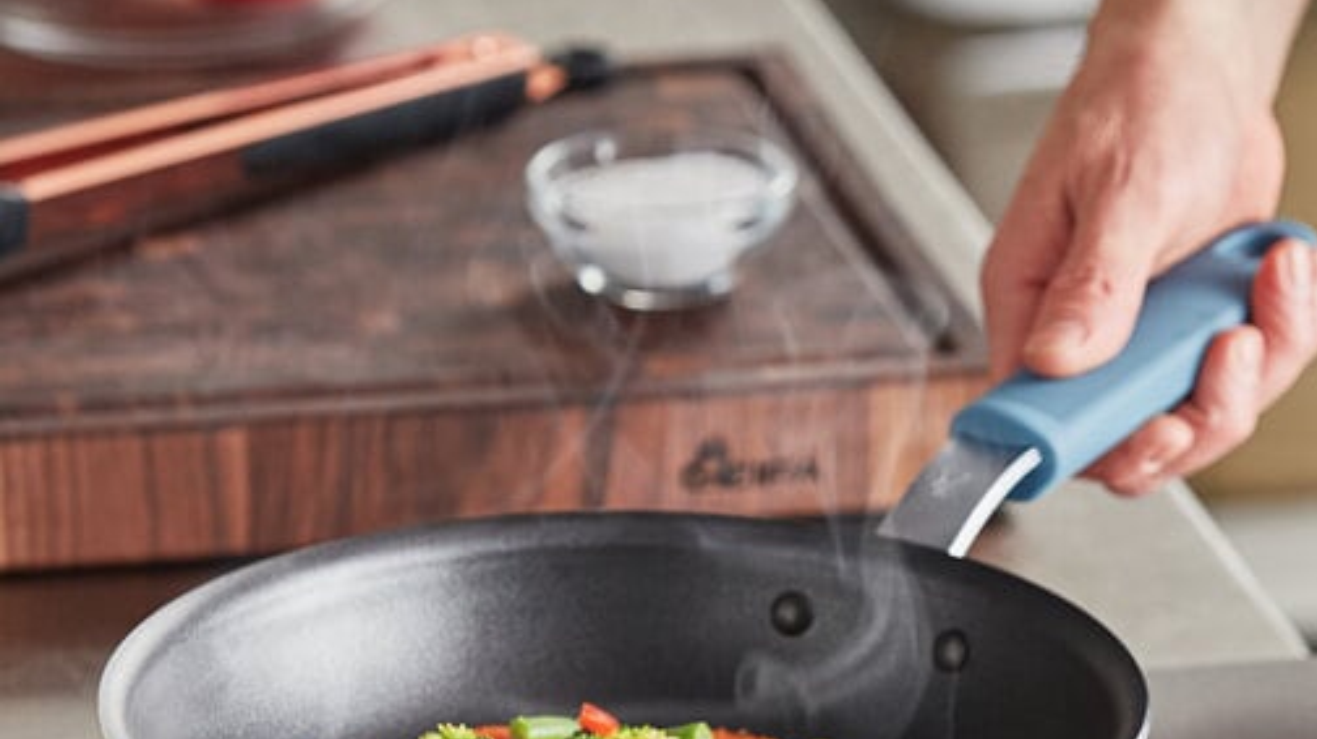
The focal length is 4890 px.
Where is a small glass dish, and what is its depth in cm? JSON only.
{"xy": [659, 210], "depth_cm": 143.5}
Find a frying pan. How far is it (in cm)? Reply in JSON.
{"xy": [675, 651], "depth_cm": 122.4}
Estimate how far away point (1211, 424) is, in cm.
130.1
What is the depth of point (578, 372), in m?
1.41
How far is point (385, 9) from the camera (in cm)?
180.4
